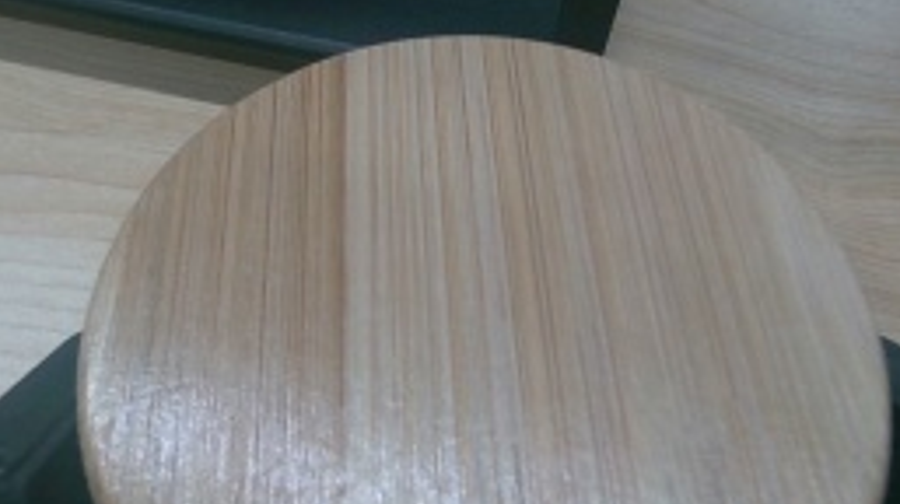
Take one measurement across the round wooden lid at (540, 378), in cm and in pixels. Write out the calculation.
Actual size ~ 5.7 cm
Edge pixels: (82, 378), (884, 378)
Apparent size = 884 - 82 = 802 px
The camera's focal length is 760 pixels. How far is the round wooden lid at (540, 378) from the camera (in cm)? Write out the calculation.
Distance from the camera = focal length * actual size / apparent size = 760 * 5.7 / 802 = 5.4 cm
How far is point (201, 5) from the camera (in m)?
0.190
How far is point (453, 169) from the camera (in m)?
0.062
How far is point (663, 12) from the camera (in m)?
0.206
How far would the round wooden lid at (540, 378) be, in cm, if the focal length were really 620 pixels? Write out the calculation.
Distance from the camera = focal length * actual size / apparent size = 620 * 5.7 / 802 = 4.4 cm
